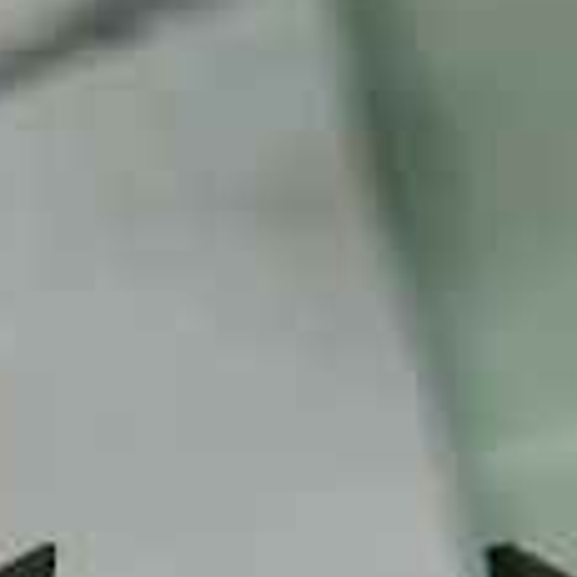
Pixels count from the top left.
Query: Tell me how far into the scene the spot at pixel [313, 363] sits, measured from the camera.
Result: 268 millimeters
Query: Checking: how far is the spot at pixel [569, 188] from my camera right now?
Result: 228 millimeters
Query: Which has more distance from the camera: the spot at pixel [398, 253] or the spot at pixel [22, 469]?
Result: The spot at pixel [22, 469]
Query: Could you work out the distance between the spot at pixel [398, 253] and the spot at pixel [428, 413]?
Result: 37 millimeters
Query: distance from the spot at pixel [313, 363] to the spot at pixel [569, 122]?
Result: 81 millimeters
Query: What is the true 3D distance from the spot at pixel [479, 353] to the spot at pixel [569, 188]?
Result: 41 millimeters
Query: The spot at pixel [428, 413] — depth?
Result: 256 millimeters
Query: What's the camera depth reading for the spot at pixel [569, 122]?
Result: 226 millimeters
